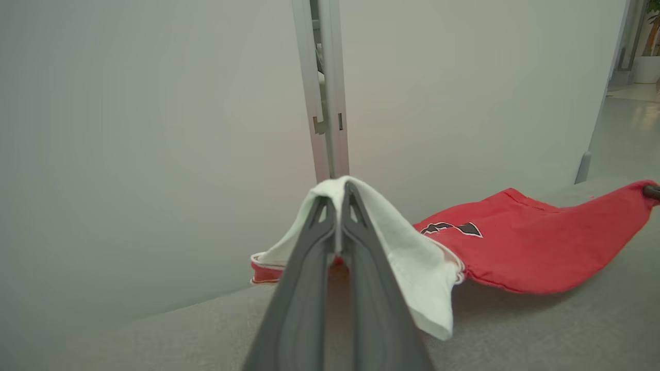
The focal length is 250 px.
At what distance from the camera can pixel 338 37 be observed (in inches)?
18.21

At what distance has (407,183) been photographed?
641mm

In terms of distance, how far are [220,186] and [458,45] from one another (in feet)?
1.947

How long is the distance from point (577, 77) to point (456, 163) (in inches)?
19.65

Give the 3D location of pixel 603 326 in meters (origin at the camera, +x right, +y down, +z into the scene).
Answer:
(0.228, 0.124, 0.192)

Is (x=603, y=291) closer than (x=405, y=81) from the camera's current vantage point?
Yes

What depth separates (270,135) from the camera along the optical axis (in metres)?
0.484

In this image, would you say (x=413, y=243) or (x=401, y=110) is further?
(x=401, y=110)

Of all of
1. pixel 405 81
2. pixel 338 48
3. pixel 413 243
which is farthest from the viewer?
pixel 405 81

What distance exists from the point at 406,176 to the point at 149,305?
0.646m

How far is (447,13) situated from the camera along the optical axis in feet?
1.691

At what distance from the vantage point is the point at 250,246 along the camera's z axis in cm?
54.9

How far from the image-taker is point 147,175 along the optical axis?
17.11 inches

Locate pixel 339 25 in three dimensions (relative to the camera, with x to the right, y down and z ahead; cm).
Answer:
(1.7, -28.1, 45.6)

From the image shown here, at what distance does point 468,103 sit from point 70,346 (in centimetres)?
80.0

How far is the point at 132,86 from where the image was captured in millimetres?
383

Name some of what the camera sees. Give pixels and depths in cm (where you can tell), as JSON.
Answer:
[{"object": "grey post", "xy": [334, 82], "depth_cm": 49.0}, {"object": "white sleeve", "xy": [407, 252]}]

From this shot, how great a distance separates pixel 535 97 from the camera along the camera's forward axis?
693 mm
